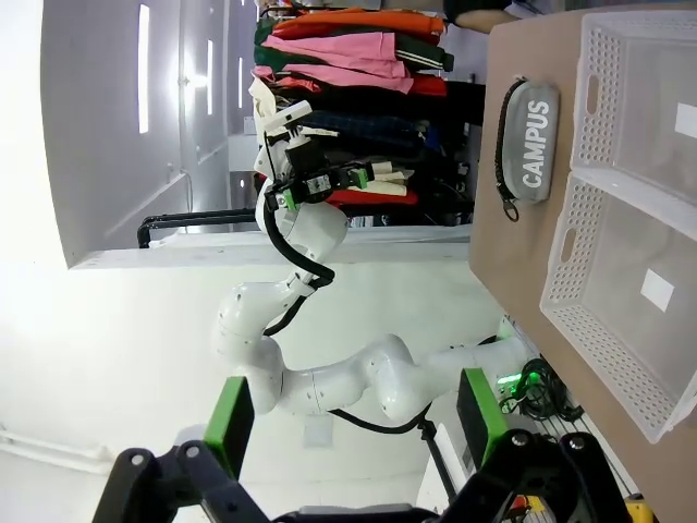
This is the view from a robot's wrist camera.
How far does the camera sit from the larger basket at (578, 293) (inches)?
Approx. 21.1 in

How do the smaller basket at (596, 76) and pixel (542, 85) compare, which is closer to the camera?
The smaller basket at (596, 76)

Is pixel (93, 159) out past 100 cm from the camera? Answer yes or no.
Yes

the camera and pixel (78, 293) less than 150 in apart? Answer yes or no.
Yes

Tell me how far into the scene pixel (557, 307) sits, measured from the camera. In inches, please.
Approx. 21.1 in

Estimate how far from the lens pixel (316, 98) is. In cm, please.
Approx. 157.7 cm

